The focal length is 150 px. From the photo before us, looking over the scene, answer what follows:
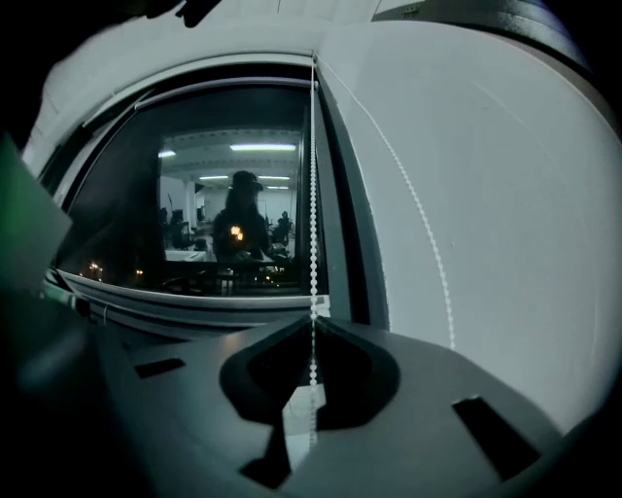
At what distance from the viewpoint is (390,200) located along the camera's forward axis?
174 millimetres

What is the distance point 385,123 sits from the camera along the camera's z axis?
0.549 feet

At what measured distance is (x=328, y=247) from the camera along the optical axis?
20.8cm

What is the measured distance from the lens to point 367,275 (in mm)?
181

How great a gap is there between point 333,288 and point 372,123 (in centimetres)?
27.9

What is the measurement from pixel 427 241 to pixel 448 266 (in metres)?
0.036

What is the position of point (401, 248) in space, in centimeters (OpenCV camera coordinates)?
(10.5, 0.2, 15.6)

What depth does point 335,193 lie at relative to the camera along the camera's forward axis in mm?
241

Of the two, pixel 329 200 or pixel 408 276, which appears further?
pixel 329 200

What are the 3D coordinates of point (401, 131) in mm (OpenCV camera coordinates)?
(114, -147, 141)

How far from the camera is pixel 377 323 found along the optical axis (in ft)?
0.538

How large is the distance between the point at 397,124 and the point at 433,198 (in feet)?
0.397

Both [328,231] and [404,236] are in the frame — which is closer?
[404,236]

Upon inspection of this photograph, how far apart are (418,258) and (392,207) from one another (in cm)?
7.1

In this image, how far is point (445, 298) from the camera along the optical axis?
11.9 centimetres

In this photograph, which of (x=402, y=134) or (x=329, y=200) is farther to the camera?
(x=329, y=200)

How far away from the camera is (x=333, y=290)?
19.0 cm
